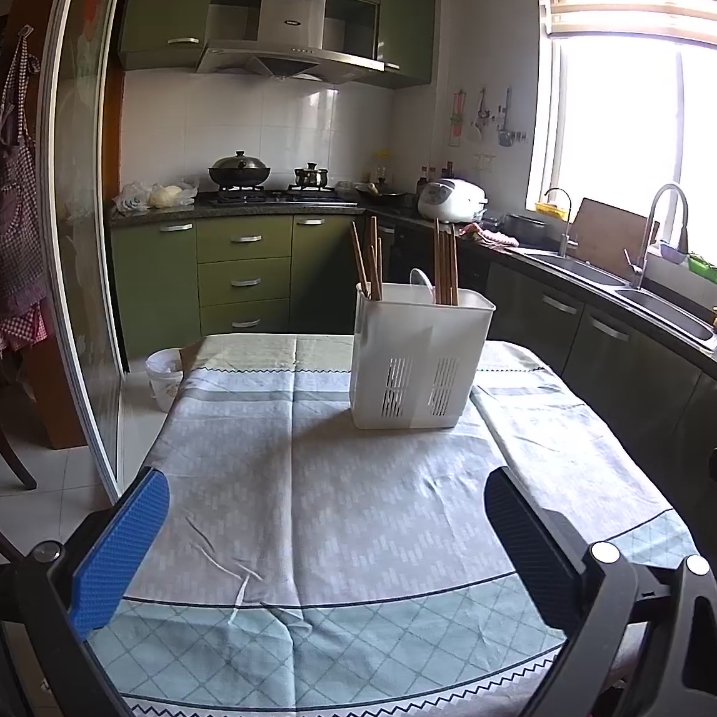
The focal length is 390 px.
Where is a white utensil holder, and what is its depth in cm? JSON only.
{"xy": [417, 352], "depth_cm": 38.8}
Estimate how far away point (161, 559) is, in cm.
26.5
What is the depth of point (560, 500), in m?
0.339
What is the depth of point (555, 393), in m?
0.531
